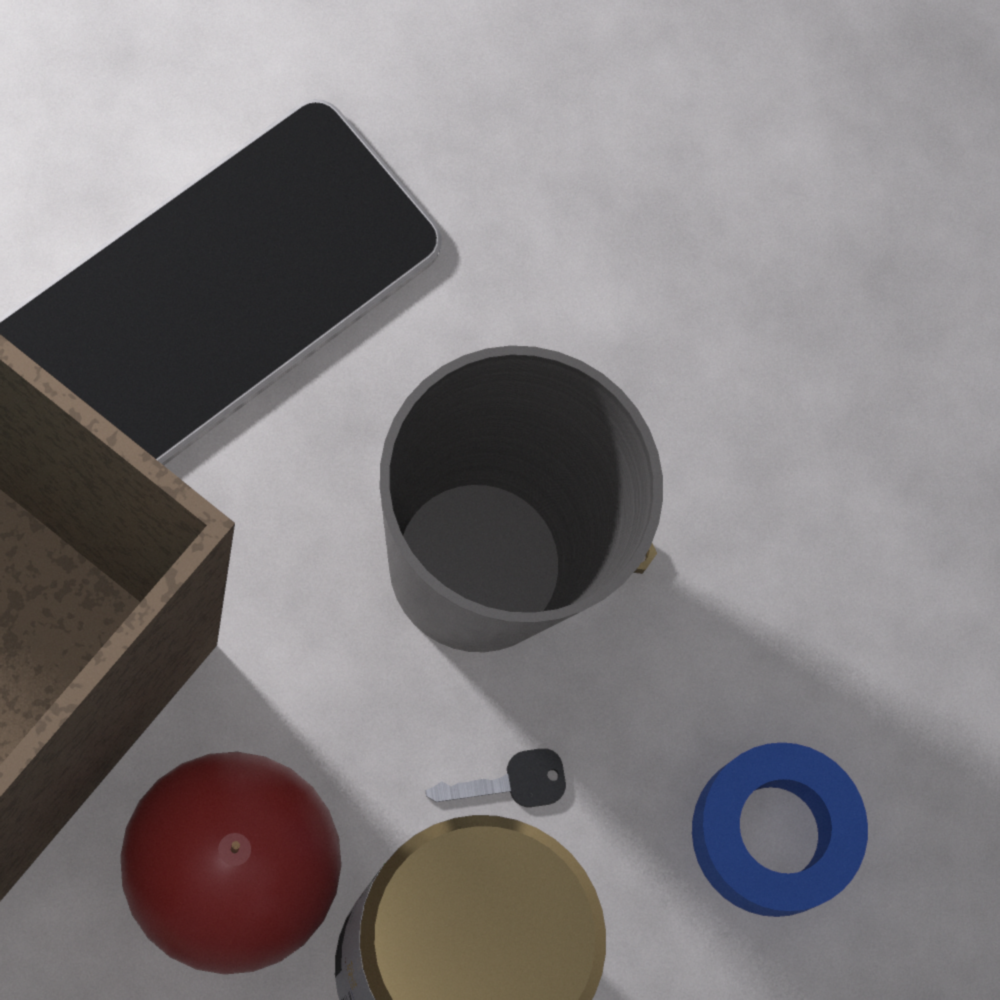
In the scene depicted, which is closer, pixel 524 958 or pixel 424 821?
pixel 524 958

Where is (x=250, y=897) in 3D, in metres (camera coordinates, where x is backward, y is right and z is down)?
(-0.814, -0.078, 0.124)

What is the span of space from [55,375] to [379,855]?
200 millimetres

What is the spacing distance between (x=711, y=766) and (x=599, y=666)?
0.171 ft

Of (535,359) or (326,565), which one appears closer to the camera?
(535,359)

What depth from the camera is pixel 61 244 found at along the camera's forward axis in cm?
92.7

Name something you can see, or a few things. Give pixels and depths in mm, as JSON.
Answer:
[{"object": "key", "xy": [517, 781], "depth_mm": 896}, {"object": "phone", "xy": [229, 281], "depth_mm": 923}]

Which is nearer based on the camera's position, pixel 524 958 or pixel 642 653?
pixel 524 958

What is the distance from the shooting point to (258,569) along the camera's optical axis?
35.67 inches

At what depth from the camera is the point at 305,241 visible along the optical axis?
930 mm

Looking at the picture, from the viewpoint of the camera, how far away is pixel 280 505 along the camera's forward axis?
0.913m

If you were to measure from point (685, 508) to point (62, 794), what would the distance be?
250 mm

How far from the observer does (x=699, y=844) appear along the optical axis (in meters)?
0.892

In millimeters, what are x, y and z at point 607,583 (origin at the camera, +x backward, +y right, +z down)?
(-810, 33, 26)

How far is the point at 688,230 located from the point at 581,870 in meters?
0.277

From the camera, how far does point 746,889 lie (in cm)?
88.1

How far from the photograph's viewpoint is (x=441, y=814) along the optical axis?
89.3 centimetres

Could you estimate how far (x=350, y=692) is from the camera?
2.950ft
